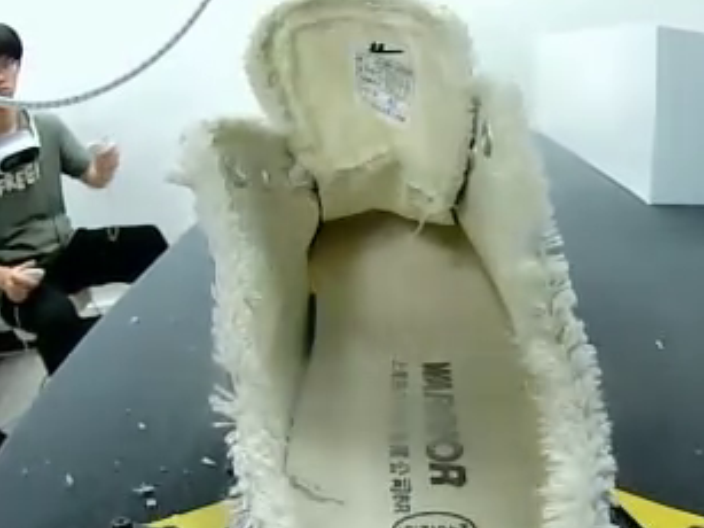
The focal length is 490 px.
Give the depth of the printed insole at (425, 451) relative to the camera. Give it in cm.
About 10.8 cm
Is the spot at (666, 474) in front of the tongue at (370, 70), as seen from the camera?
Yep
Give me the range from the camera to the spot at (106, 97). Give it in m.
About 1.529 m
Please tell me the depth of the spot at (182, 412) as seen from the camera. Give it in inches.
About 6.9 in
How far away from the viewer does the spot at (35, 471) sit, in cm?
About 15.2 cm
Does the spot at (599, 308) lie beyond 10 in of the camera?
Nope
